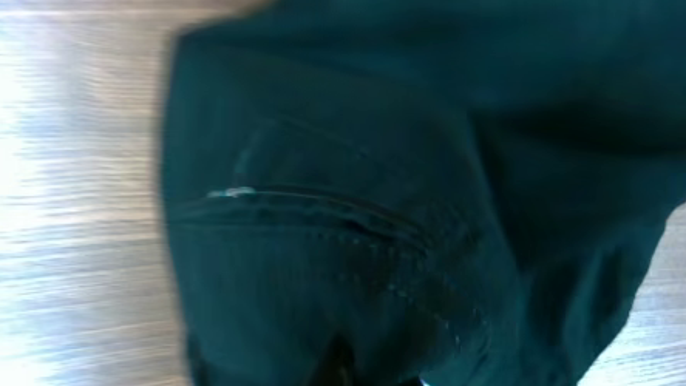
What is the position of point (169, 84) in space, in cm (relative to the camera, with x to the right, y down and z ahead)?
(-8.2, -5.2, 24.1)

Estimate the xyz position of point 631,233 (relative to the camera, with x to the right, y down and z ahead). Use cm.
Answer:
(19.4, 2.8, 32.7)

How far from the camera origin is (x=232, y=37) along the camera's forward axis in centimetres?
24.1

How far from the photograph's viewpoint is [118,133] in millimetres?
239

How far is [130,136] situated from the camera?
0.241m

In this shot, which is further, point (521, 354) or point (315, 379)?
point (521, 354)

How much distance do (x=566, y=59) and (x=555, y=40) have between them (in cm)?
1.4

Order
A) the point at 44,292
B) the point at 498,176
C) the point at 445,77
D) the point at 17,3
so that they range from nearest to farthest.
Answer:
the point at 17,3 < the point at 44,292 < the point at 445,77 < the point at 498,176

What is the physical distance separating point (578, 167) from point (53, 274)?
30.1 cm

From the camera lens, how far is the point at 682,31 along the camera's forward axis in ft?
1.015

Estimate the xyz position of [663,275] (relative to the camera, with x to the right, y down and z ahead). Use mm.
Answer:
(235, 61, 355)

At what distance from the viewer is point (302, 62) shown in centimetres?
25.2

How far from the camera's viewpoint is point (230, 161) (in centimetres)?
25.0

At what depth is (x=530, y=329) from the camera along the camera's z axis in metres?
0.321

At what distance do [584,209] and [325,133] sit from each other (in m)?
0.178

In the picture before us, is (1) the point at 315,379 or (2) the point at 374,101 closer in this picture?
(1) the point at 315,379

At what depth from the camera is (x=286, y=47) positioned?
0.812 ft

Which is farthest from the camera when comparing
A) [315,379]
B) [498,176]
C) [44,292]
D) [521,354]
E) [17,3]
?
[521,354]

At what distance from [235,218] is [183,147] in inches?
1.69

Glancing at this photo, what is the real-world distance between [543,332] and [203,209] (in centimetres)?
22.8

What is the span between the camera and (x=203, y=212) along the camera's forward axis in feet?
0.828

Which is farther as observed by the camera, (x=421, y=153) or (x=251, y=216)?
(x=421, y=153)

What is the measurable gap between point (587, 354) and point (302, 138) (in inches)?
9.93
